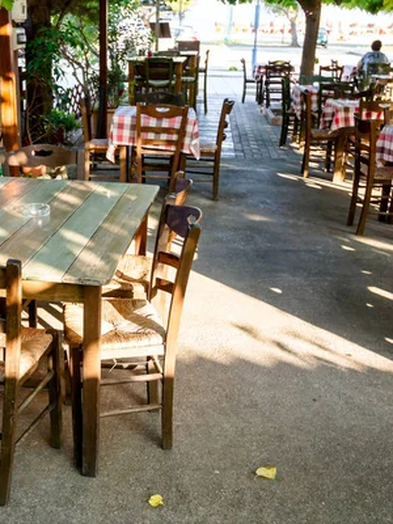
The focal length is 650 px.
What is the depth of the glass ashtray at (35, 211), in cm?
307.3
